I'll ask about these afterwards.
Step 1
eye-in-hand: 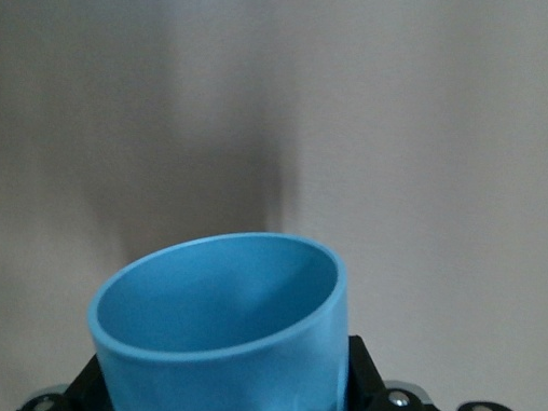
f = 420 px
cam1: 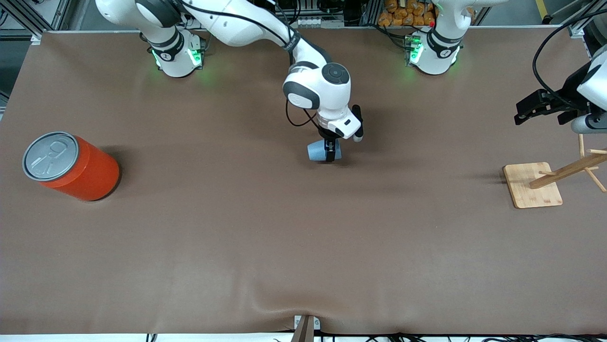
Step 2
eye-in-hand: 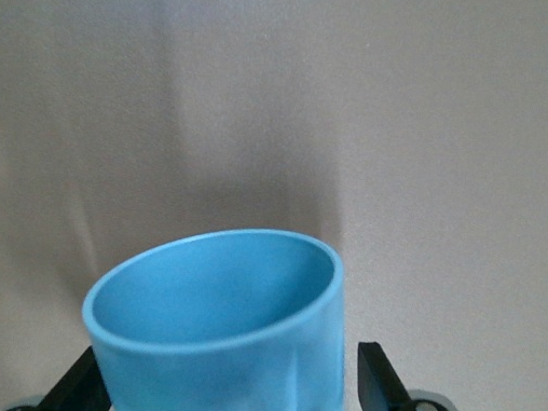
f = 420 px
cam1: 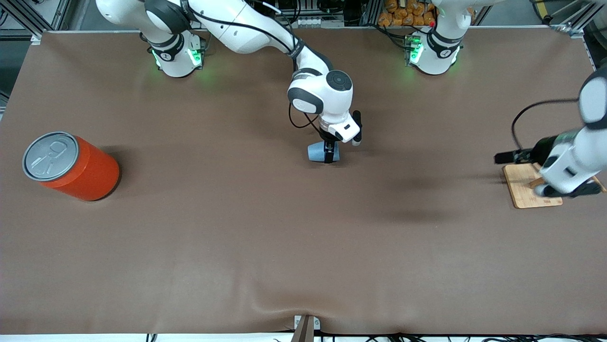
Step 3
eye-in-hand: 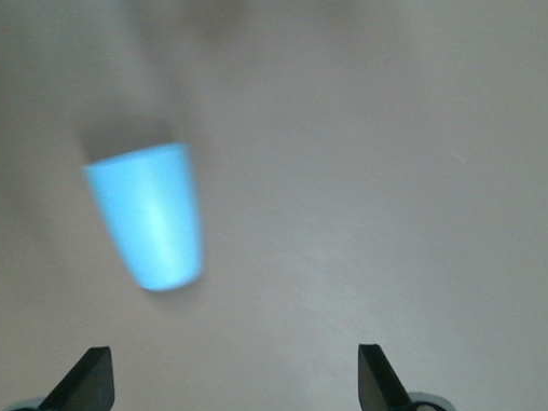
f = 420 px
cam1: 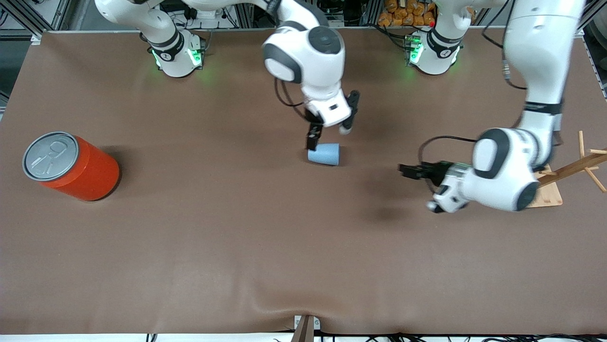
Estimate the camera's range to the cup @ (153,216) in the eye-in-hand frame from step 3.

around 31.5 cm

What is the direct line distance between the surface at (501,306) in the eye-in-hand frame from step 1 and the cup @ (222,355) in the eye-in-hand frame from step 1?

around 20.6 cm

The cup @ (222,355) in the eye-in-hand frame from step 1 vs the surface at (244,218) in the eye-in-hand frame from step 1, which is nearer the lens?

the cup @ (222,355) in the eye-in-hand frame from step 1

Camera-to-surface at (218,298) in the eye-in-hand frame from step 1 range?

around 16.0 cm

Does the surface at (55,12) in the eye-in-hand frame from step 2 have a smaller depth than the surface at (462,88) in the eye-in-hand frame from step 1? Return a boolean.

true

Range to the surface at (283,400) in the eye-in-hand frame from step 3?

around 40.8 cm

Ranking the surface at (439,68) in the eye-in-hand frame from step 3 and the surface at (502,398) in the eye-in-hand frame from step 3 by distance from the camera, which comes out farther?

the surface at (502,398) in the eye-in-hand frame from step 3

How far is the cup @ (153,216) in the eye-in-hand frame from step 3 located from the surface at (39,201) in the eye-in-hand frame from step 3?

around 11.9 cm

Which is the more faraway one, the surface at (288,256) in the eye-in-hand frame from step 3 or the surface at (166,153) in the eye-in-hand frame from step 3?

the surface at (288,256) in the eye-in-hand frame from step 3

